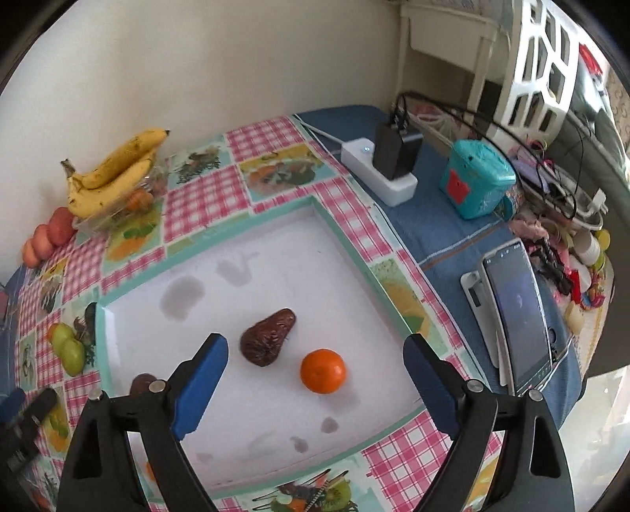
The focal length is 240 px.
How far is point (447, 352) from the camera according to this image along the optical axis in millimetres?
196

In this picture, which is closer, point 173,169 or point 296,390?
point 296,390

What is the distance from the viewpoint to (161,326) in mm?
215

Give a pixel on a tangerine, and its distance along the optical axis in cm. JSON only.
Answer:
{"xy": [323, 370], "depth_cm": 16.7}

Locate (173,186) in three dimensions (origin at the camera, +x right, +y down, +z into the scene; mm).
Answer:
(-230, -137, 331)

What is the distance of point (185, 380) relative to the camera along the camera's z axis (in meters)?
0.072

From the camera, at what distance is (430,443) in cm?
15.4

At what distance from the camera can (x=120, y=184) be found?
0.254m

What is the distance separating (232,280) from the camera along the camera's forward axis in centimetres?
23.7

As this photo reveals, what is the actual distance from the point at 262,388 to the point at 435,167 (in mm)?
388

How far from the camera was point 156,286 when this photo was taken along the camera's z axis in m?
0.234

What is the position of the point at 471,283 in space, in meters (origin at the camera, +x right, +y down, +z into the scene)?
(0.174, 0.014, 0.226)

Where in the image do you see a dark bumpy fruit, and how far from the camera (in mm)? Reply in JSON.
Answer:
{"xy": [267, 337], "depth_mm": 182}

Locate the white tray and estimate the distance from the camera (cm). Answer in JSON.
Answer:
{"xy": [275, 252], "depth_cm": 25.1}

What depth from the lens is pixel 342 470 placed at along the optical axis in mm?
150

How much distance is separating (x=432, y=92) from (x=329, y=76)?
28.6cm

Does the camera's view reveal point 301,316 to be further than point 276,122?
No

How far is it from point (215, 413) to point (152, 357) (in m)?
0.091

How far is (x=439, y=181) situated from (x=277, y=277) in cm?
27.7

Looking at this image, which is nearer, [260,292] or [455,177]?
[260,292]
